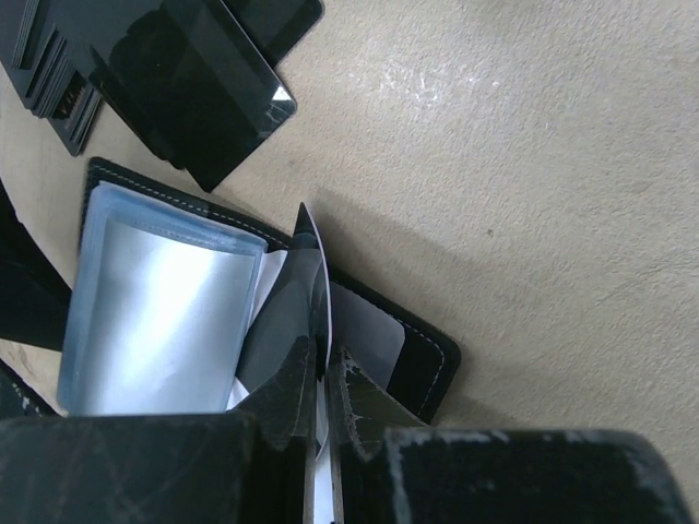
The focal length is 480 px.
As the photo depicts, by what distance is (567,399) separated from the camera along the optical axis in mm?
127

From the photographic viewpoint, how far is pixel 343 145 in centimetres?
14.6

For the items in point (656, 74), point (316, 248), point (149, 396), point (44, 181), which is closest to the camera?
point (656, 74)

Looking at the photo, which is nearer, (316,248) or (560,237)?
(560,237)

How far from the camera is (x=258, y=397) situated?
91 millimetres

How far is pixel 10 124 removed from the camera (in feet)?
0.819

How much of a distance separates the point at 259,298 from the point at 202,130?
6.4 centimetres

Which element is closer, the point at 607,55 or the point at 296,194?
the point at 607,55

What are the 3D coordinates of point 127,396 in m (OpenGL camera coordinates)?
(-0.089, -0.054, -0.184)

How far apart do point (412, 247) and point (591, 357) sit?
0.181 ft

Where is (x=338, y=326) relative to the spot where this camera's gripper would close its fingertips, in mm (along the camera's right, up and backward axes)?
(4, 7, -8)

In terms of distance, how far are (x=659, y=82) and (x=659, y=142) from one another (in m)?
0.013

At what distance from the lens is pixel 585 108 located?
0.366 ft

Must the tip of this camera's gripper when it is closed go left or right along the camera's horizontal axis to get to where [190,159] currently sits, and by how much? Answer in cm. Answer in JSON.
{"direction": "left", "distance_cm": 5.2}

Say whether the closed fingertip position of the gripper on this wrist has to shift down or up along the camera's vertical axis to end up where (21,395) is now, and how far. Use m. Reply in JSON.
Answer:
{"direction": "down", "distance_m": 0.062}

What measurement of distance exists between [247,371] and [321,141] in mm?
92

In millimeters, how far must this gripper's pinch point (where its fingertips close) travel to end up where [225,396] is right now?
65

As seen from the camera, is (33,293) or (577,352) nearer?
(577,352)

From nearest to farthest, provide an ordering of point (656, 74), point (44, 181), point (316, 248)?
point (656, 74), point (316, 248), point (44, 181)

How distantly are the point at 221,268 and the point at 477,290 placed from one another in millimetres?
87

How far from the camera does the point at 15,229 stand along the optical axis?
0.594 ft

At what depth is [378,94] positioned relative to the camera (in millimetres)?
137

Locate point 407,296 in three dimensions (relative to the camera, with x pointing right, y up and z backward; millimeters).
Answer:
(18, -10, -145)

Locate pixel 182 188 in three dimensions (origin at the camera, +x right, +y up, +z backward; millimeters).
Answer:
(-67, 29, -187)

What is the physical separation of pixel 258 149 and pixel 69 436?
0.142 m

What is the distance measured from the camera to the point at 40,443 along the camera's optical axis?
31mm

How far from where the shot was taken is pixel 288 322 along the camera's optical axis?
0.163m
